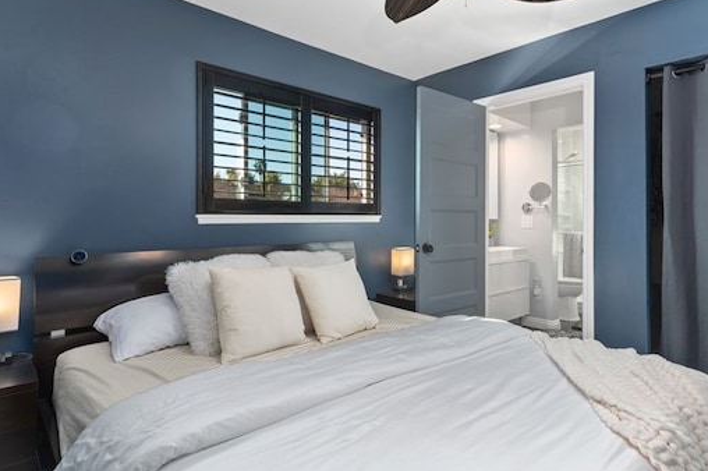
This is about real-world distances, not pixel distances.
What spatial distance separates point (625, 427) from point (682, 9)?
8.55ft

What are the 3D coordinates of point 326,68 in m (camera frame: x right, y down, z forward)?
(-0.21, -1.35, 3.35)

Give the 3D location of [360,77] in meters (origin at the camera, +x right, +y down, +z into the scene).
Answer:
(0.06, -1.37, 3.57)

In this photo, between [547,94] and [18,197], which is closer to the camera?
[18,197]

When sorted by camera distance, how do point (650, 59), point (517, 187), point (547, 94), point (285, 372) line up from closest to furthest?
point (285, 372)
point (650, 59)
point (547, 94)
point (517, 187)

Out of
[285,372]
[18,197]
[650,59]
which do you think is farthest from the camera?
[650,59]

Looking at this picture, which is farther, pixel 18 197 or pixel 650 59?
pixel 650 59

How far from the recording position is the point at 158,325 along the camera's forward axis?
2.10 m

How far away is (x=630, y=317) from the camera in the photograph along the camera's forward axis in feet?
8.95

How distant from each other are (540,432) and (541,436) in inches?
0.9

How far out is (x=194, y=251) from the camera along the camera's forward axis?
260 cm

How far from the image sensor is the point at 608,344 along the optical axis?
2852 millimetres

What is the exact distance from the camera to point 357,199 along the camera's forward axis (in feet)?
11.8

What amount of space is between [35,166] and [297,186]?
1.54m

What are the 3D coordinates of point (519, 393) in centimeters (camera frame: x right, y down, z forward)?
(56, 53, 141)

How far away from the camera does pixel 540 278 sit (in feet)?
15.2

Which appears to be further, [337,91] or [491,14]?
[337,91]

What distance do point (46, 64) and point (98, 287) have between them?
1.17 m

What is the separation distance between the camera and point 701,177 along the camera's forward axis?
2.45m

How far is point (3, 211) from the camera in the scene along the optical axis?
211 cm

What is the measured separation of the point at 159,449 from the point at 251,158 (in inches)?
84.0

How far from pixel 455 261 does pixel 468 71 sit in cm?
169

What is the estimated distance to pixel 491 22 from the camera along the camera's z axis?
283 centimetres
